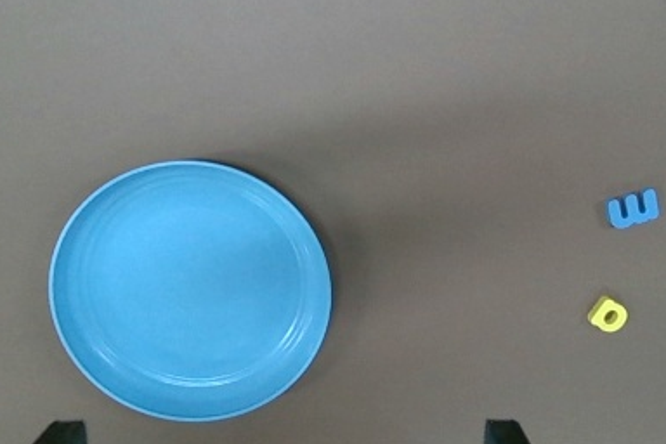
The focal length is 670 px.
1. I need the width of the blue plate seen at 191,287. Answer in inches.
Looks like 7.8 in.
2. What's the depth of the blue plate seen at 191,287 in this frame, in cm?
The camera is 49.4 cm from the blue plate seen at 191,287.
